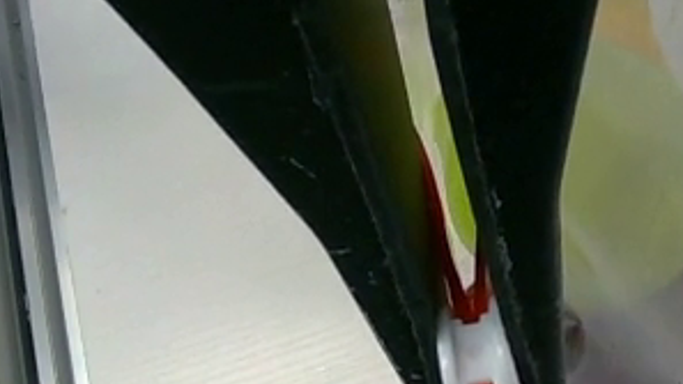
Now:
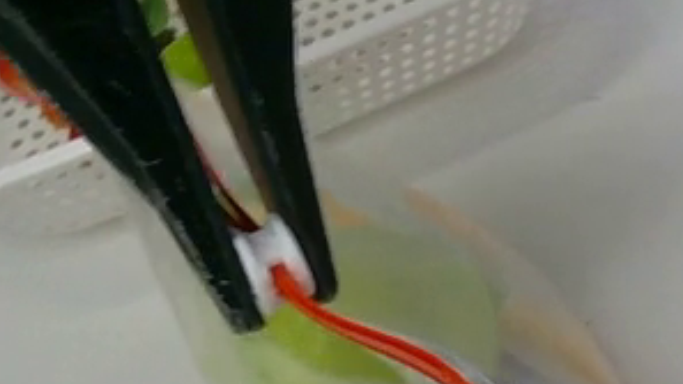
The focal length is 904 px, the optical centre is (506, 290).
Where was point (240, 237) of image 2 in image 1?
moved
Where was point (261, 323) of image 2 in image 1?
moved
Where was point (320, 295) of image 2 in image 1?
moved
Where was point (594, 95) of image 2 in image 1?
out of view
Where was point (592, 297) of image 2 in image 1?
out of view
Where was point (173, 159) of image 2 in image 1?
moved
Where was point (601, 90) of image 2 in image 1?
out of view
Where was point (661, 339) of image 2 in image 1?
out of view
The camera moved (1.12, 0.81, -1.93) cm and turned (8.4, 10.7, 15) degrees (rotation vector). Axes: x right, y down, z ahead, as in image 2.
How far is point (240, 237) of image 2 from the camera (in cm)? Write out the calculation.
In image 1: it moved, so can't triangulate
Depth: about 15.0 cm
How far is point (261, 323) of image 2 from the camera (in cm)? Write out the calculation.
In image 1: it moved, so can't triangulate
Depth: about 15.6 cm
